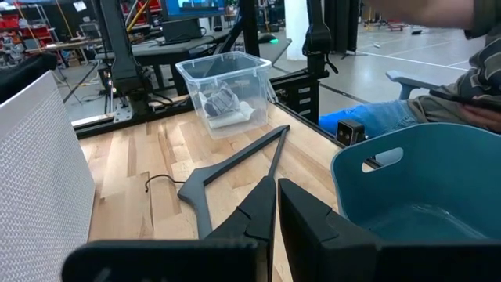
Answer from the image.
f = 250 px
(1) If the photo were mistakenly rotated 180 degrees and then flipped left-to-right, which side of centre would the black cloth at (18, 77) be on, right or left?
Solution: left
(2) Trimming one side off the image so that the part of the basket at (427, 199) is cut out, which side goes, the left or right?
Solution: right
